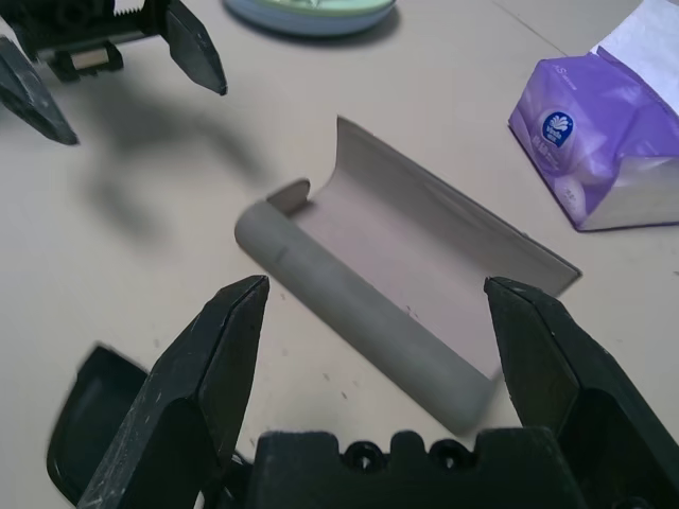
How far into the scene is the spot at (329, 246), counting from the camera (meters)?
It's roughly 0.245 m from the lens.
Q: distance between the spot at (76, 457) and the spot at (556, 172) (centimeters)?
31.5 cm or so.
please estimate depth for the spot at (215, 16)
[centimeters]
About 39.5 cm from the camera.
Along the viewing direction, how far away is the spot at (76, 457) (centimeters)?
Roughly 15.9 cm.
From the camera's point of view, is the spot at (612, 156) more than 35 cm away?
No
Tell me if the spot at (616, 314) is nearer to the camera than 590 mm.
Yes
